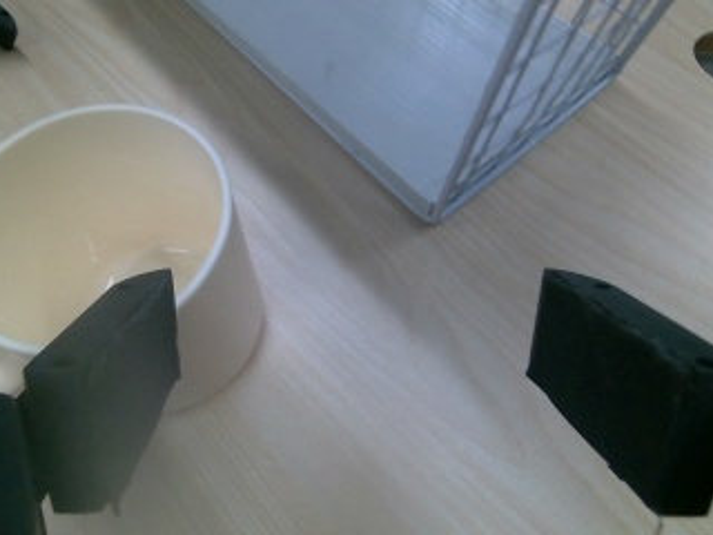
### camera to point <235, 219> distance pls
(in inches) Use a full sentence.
Along the camera's viewing axis, point <235, 219> is 5.6 in out.

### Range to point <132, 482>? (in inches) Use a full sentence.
The depth at point <132, 482> is 7.2 in.

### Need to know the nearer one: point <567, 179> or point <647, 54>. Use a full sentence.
In the depth comparison of point <567, 179> and point <647, 54>, the closer one is point <567, 179>.

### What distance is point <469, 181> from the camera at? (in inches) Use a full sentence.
Point <469, 181> sits 9.4 in from the camera.

